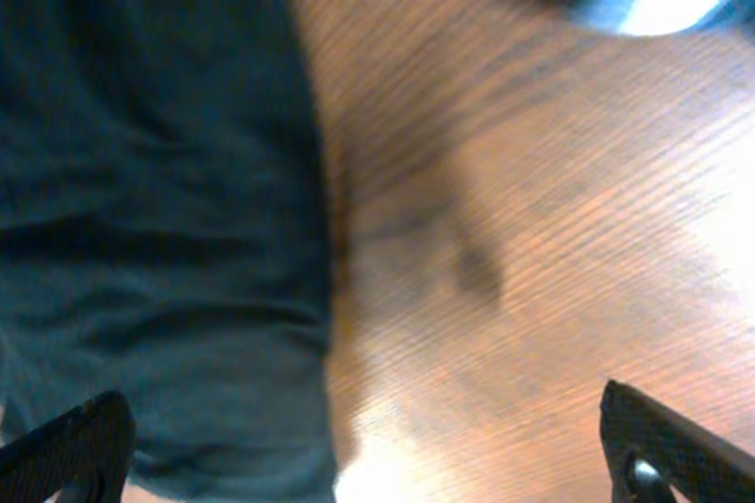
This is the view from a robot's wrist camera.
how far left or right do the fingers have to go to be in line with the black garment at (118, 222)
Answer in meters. left by 0.075 meters
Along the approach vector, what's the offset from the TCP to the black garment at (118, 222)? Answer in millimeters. roughly 65 millimeters
